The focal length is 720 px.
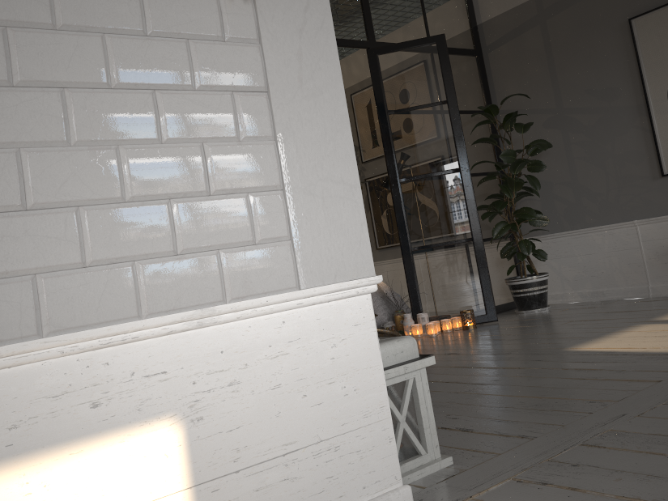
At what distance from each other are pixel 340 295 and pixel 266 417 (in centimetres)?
33

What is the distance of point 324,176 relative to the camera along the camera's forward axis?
5.78ft

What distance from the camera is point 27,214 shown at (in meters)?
1.35

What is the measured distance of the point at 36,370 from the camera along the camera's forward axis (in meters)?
1.36

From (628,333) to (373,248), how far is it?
14.2ft

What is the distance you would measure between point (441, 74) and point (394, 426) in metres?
4.02

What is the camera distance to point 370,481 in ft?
5.82

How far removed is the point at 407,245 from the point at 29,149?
4443 millimetres

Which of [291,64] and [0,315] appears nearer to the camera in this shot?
[0,315]

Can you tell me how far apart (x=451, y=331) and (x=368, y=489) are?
12.3 ft

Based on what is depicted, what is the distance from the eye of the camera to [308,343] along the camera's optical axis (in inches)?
67.5

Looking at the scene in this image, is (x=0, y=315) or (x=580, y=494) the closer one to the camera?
(x=0, y=315)

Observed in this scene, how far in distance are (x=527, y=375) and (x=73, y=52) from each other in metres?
2.54

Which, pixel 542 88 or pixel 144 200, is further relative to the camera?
pixel 542 88

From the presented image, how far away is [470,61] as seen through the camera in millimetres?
6415

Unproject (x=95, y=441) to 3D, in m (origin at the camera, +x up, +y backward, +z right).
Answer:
(-0.36, -1.41, -0.45)

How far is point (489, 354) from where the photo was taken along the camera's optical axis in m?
4.12

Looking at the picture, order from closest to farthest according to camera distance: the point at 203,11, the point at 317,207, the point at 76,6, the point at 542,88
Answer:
the point at 76,6, the point at 203,11, the point at 317,207, the point at 542,88

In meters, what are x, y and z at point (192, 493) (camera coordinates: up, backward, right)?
(-0.49, -1.51, -0.29)

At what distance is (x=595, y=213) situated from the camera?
5.81m

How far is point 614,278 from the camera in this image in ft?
18.9

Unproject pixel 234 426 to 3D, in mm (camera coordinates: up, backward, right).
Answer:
(-374, -1579, -213)

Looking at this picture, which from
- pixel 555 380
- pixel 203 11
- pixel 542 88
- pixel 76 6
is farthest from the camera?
pixel 542 88
